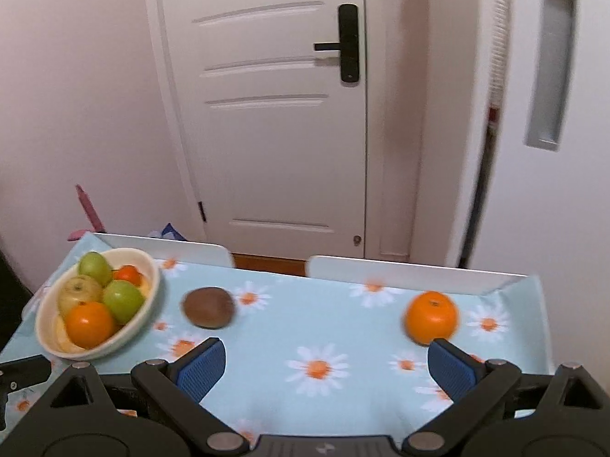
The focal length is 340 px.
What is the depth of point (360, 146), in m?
1.202
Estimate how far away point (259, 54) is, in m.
1.042
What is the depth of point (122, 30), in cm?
85.9
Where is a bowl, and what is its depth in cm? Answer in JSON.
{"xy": [136, 330], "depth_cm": 35.5}
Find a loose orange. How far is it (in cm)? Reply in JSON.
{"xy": [431, 318], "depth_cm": 32.9}
